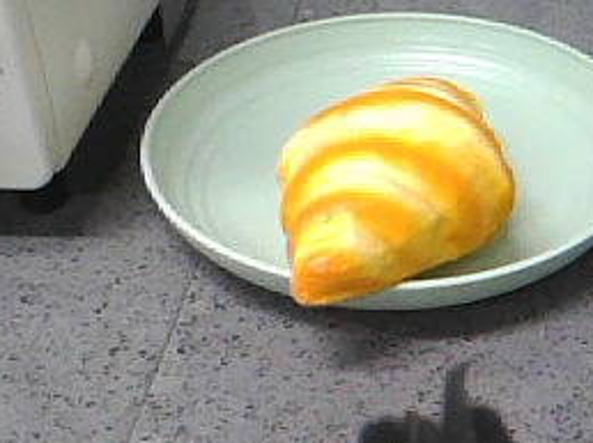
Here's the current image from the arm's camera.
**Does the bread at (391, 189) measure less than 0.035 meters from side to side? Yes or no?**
No.

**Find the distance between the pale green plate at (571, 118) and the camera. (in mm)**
It's roughly 474 millimeters from the lens.

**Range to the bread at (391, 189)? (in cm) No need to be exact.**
Maybe 36 centimeters.

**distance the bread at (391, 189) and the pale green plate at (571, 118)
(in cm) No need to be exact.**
About 14 centimeters.

